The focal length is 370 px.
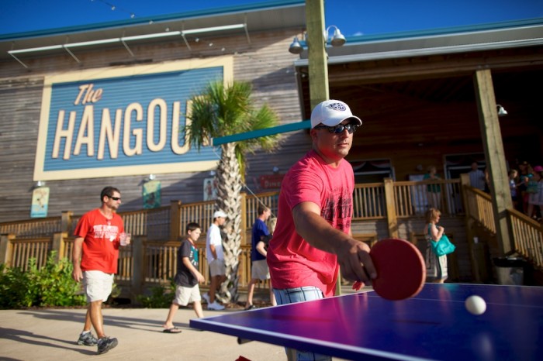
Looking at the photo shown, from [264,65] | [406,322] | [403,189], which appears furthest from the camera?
[264,65]

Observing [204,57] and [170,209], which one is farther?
[204,57]

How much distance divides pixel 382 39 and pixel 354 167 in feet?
16.2

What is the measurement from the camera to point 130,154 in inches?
664

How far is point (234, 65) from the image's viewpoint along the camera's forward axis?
16.8m

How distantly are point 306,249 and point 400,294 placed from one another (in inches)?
42.8

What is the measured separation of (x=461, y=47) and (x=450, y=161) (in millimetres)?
6424

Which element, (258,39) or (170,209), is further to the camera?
(258,39)

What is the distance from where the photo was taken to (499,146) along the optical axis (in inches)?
325

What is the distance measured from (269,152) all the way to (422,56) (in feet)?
25.1

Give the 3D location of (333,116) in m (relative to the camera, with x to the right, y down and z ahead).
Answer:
(0.35, -0.36, 2.07)

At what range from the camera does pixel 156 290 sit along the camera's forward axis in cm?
838

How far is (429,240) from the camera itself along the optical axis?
21.6ft

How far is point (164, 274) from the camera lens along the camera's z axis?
9.31 m

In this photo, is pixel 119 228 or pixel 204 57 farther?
pixel 204 57

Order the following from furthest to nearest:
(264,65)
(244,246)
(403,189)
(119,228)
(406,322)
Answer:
(264,65)
(403,189)
(244,246)
(119,228)
(406,322)

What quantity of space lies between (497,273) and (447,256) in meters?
2.22

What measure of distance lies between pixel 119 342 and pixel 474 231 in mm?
9182

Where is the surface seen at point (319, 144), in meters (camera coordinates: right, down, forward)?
(0.28, -0.22, 2.21)

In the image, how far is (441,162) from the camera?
46.1 ft

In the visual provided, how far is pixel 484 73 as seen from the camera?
884 centimetres

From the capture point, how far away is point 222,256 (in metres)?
7.55

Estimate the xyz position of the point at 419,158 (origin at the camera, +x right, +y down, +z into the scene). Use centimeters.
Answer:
(566, -85, 1420)
